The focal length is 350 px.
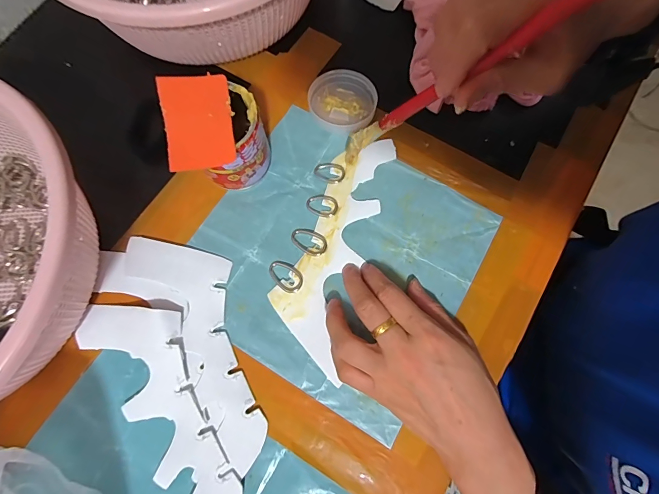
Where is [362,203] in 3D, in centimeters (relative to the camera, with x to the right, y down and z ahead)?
(3.0, -4.0, 32.7)

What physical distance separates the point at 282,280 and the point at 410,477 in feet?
0.605

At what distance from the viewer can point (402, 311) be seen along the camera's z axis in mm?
260

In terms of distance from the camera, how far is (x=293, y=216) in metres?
0.325

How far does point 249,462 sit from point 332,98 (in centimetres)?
33.0

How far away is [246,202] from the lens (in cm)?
32.8

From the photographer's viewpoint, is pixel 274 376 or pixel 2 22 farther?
pixel 2 22

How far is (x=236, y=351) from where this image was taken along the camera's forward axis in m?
0.297

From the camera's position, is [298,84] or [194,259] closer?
[194,259]

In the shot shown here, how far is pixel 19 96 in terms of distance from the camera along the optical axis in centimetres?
24.6

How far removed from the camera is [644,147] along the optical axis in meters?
1.155

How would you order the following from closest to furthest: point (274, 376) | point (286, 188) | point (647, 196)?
point (274, 376) < point (286, 188) < point (647, 196)

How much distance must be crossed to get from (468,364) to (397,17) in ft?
1.311

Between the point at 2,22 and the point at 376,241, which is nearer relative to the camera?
the point at 376,241

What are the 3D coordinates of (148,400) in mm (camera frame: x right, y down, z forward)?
(-144, 122, 282)

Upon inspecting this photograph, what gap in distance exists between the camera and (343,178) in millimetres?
333

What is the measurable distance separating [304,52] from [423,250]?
0.247 meters

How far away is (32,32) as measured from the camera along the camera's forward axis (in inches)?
15.22

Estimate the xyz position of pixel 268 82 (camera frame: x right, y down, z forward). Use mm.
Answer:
(-63, -170, 366)

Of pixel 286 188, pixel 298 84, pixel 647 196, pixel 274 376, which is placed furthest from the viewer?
pixel 647 196

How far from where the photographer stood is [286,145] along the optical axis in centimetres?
34.5

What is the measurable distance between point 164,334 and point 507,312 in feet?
0.940

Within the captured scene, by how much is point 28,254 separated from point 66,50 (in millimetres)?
226
